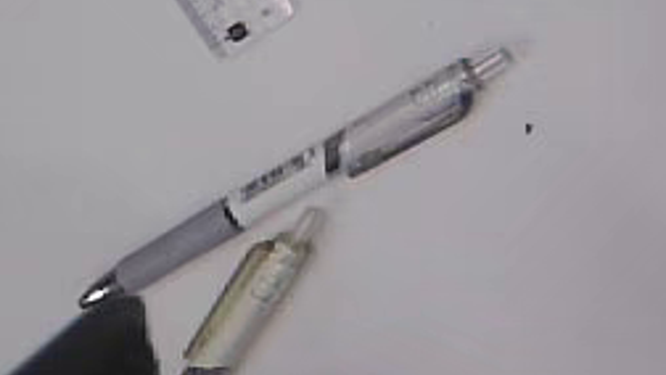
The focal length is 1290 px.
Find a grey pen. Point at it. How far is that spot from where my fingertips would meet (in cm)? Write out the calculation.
Where the fingertips would meet: at (497, 328), depth: about 12.1 cm
Grey pen: at (442, 99), depth: about 38.1 cm
Forward = object depth - fingertip depth = 38.1 - 12.1 = 26.0 cm
Right of the fingertips: about -1.9 cm
Down from the fingertips: about -1.3 cm
Straight-line distance = sqrt(forward^2 + right^2 + down^2) = sqrt(26.0^2 + (-1.9)^2 + (-1.3)^2) = 26.1 cm
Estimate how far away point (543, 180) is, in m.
0.39
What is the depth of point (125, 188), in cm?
40.2
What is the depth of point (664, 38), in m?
0.38
